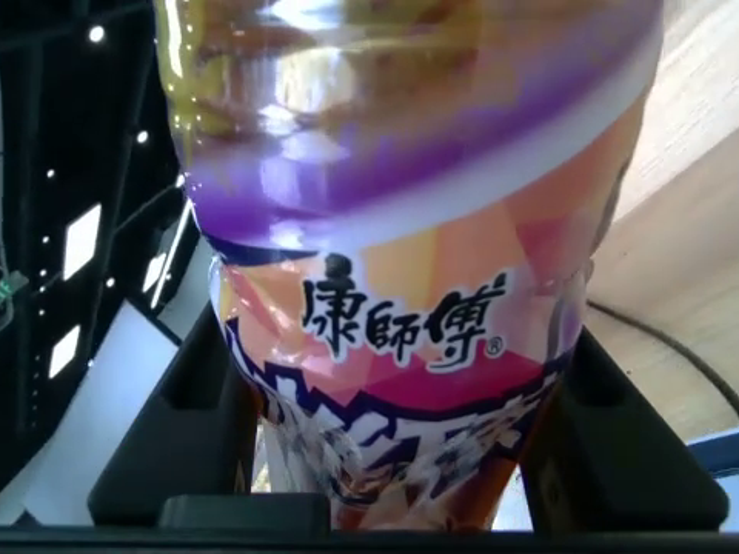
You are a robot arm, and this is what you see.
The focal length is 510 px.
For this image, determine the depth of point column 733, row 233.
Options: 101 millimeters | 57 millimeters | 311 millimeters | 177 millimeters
311 millimeters
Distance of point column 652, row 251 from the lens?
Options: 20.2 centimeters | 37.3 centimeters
37.3 centimeters
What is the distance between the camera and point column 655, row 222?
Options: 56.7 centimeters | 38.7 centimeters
38.7 centimeters
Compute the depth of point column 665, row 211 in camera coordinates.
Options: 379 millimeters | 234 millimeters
379 millimeters
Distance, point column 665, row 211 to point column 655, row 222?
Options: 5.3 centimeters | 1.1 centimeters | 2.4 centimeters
1.1 centimeters
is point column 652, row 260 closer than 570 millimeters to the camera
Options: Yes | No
Yes
